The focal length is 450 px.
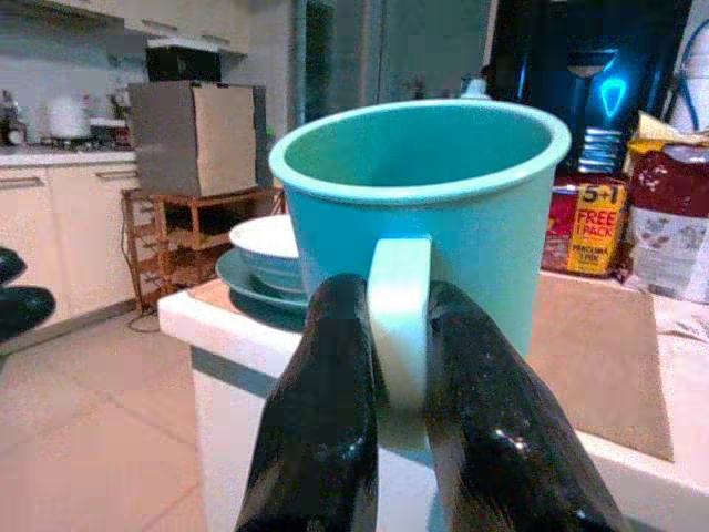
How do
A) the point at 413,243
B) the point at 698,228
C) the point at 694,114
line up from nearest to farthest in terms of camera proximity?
the point at 413,243
the point at 698,228
the point at 694,114

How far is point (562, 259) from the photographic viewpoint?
1.889 ft

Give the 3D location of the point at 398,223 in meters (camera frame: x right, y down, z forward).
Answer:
(0.010, -0.009, 0.099)

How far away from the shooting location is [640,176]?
526 mm

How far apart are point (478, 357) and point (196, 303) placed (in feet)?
1.254

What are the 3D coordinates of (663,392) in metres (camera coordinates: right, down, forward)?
(0.222, 0.094, 0.321)

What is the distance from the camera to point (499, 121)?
5.78 inches

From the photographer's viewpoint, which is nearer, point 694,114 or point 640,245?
point 640,245

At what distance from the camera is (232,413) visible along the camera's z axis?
0.436m

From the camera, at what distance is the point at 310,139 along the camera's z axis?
147 mm

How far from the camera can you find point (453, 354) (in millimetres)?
68

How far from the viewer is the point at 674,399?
0.314m

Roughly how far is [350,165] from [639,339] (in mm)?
368

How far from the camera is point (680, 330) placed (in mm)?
424

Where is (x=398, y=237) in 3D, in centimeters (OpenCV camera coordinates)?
(1.0, -0.5, 10.1)

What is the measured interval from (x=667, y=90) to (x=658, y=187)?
0.275m

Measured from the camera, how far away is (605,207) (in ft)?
1.782

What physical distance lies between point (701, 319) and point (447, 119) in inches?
17.51

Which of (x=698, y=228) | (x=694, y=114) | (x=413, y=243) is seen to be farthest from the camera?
(x=694, y=114)

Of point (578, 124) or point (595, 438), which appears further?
point (578, 124)

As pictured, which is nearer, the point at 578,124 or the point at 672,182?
the point at 672,182

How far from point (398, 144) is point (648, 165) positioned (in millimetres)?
492
